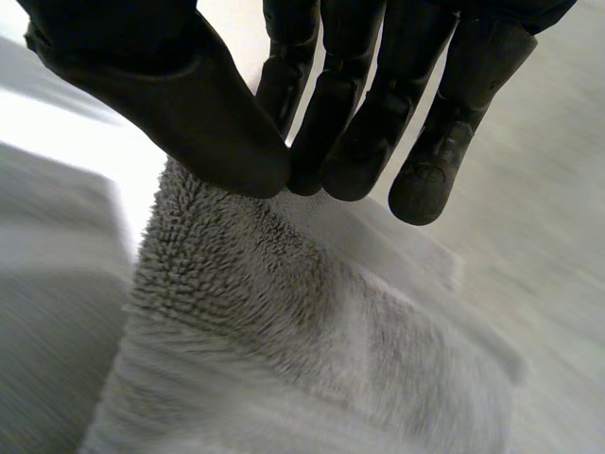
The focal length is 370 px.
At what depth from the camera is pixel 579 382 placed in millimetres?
488

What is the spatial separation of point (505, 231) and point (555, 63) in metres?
0.26

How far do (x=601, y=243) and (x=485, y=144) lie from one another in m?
0.21

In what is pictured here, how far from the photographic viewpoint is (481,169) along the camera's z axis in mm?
592

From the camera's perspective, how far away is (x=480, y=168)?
23.36 inches

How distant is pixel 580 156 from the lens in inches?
20.28

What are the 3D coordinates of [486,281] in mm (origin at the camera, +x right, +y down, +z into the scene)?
(288, 88, 570)

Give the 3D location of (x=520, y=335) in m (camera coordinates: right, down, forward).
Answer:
(0.320, 0.161, 0.534)

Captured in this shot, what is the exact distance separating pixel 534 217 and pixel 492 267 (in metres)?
0.09

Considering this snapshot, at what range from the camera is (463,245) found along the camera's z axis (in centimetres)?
59.6

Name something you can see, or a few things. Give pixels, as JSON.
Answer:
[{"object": "towel", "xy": [285, 323]}]

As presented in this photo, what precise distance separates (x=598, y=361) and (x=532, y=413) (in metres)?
0.11

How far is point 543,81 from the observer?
1.817 ft

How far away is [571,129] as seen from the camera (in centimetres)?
52.6

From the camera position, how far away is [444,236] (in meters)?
0.61
